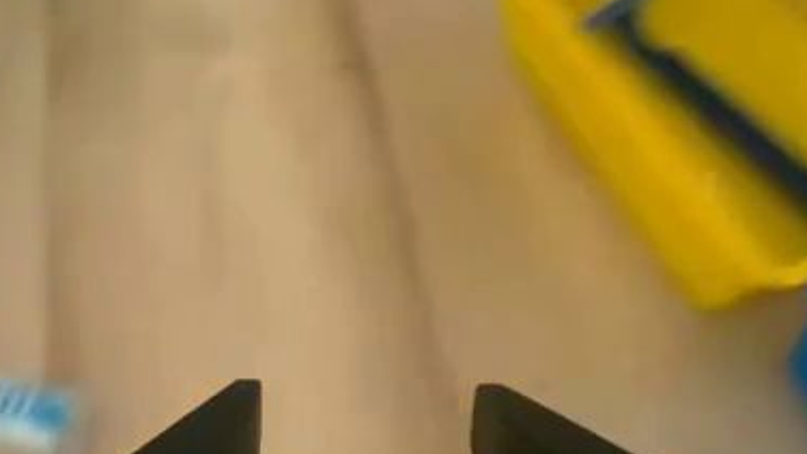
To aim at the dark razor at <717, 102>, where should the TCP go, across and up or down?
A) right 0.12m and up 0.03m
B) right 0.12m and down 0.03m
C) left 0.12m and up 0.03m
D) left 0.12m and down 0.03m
A
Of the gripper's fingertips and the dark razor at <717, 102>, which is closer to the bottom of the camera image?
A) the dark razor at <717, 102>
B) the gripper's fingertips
B
